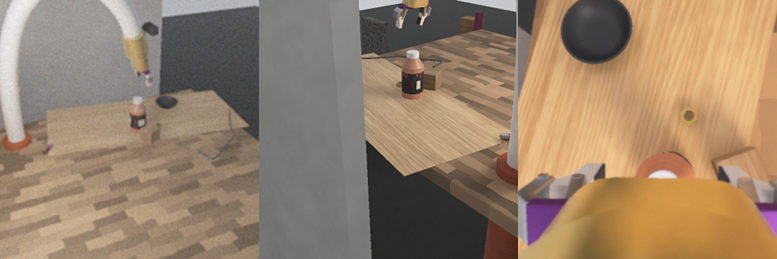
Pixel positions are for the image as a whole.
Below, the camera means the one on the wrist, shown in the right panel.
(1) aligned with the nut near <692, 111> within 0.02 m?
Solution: nope
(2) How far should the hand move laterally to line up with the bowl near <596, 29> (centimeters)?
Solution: I'd say 8.5 cm left.
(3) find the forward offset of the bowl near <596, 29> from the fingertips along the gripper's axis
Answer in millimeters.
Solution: It's 218 mm.
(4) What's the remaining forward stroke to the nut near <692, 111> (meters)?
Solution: Roughly 0.177 m ahead of the tips.
